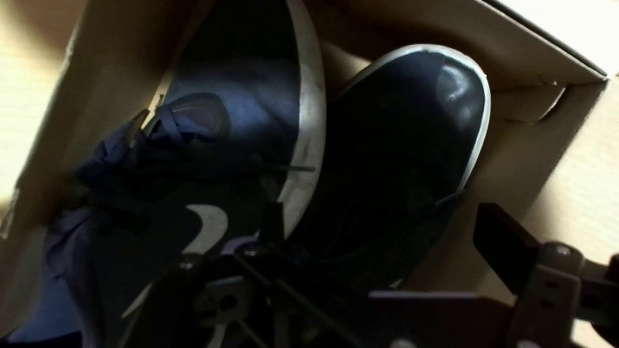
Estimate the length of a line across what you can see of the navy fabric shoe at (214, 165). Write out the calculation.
Real size ≈ 19.8 cm
Endpoints: (80, 330), (317, 39)
Size in pixels = sqrt((317 - 80)^2 + (330 - 39)^2) = 375 px
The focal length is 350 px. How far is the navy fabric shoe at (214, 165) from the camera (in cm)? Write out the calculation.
Depth = focal length * real size / size in pixels = 350 * 19.8 / 375 = 18.5 cm
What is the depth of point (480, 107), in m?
0.21
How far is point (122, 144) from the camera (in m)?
0.21
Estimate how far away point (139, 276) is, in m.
0.18
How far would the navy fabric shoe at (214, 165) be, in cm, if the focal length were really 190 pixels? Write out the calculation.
Depth = focal length * real size / size in pixels = 190 * 19.8 / 375 = 10.0 cm
